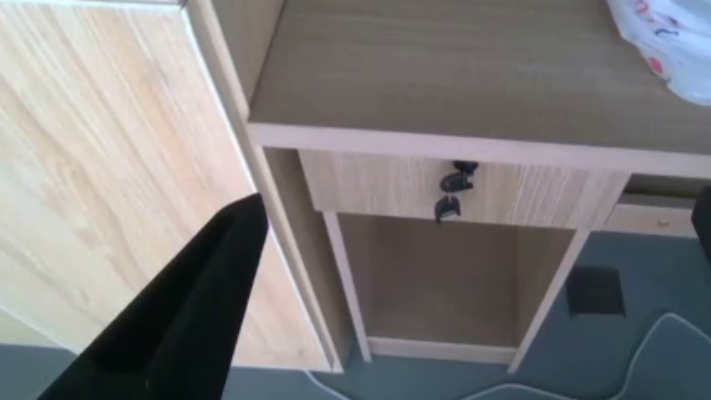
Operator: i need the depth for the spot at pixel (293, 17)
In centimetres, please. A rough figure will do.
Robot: 53
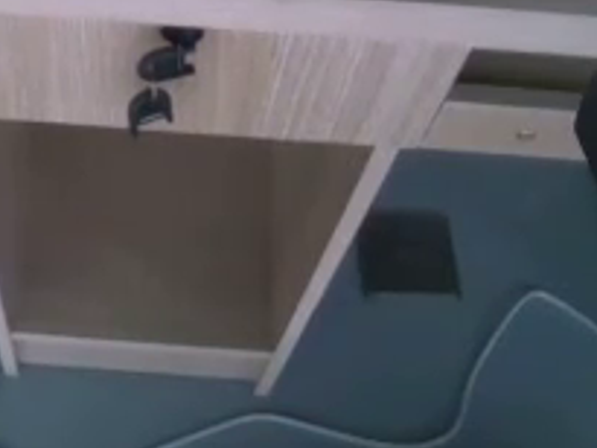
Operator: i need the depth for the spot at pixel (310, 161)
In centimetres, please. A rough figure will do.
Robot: 82
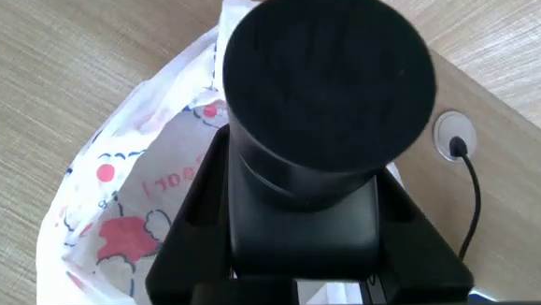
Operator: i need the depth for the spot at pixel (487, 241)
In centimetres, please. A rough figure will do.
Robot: 36
